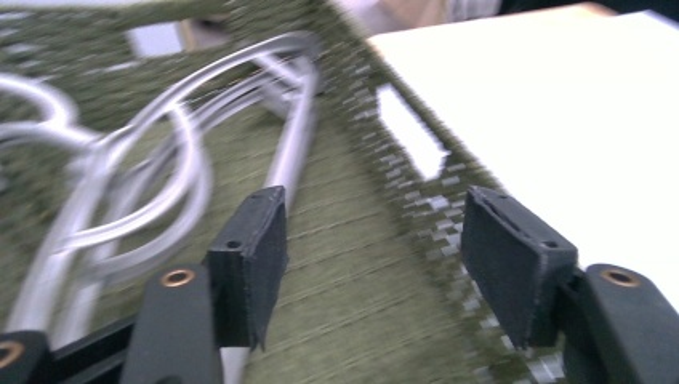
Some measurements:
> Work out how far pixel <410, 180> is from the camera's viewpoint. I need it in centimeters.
23.2 cm
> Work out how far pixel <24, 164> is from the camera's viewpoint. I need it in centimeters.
24.9 cm
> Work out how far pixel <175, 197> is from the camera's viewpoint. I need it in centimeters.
19.8 cm
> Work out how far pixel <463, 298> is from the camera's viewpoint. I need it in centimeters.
20.6 cm
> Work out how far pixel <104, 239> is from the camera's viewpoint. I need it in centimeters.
17.6 cm
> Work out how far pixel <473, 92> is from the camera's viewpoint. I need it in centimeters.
41.8 cm
